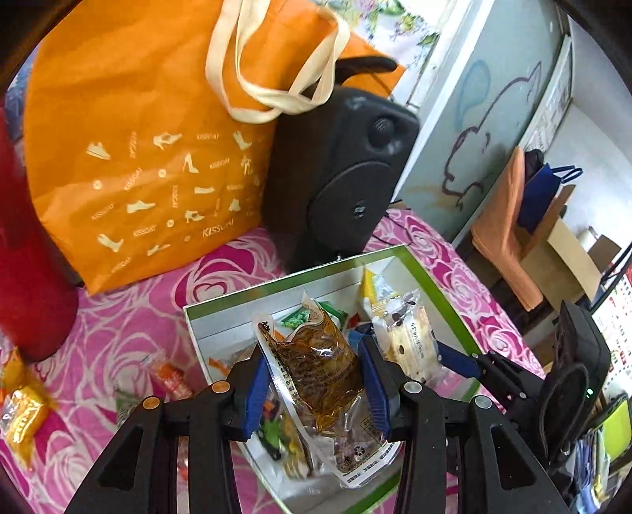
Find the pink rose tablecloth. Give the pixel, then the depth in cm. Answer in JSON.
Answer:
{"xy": [130, 316], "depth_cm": 20.5}

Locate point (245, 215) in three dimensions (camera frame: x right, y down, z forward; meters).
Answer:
(-0.096, -0.082, 0.308)

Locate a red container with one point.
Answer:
[28,277]

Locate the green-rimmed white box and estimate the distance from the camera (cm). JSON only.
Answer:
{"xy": [439, 293], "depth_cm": 28.8}

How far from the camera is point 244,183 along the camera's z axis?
10.20 inches

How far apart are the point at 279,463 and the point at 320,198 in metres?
0.226

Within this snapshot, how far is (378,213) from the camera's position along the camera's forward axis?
280 mm

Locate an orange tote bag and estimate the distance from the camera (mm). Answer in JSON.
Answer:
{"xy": [150, 150], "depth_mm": 151}

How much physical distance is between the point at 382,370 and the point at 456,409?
0.031 meters

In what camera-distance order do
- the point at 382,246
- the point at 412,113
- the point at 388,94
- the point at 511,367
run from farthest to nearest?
the point at 382,246 > the point at 388,94 > the point at 412,113 > the point at 511,367

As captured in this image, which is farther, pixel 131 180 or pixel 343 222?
pixel 343 222

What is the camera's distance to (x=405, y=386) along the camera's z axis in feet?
0.233

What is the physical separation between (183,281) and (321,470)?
23.8cm

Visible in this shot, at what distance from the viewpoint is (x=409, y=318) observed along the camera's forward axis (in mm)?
171

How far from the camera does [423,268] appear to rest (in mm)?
299

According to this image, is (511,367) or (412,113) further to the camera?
(412,113)

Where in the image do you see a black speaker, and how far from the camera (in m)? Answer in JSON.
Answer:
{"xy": [344, 170], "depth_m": 0.207}

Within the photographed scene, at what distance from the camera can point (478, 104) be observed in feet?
1.298

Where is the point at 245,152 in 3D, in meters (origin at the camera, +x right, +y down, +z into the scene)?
(-0.077, -0.134, 0.228)

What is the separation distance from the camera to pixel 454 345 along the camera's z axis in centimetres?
28.0

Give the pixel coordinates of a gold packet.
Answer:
(24, 411)

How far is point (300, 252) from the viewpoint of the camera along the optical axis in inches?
10.60

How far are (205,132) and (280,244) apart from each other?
163mm
